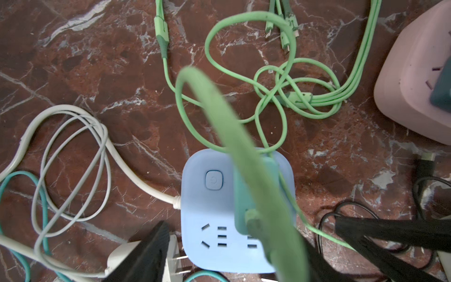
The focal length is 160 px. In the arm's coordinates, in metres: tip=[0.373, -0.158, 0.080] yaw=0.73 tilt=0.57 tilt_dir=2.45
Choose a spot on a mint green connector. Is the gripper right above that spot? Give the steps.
Mint green connector: pixel (162, 33)
Going straight down, the gripper lands at: (227, 209)
Gap right in the picture ≈ -0.069 m
Gap up in the picture ≈ 0.163 m
Picture right, in the arm's axes = (cos(yaw), sin(yaw)) = (cos(0.73), sin(0.73)) = (0.745, 0.667)
Picture up, in the arm's axes = (-sin(yaw), cos(yaw)) = (-0.667, 0.745)
Move = gap right * picture right + gap up * picture up = -0.069 * (0.745, 0.667) + 0.163 * (-0.667, 0.745) = (-0.160, 0.075) m
New position = tip + move = (0.373, -0.158) + (-0.160, 0.075) = (0.213, -0.083) m
Length of the move = sqrt((-0.160)^2 + 0.075^2) = 0.177 m
Lined up (within 0.02 m)? 0.177 >= 0.02, so no
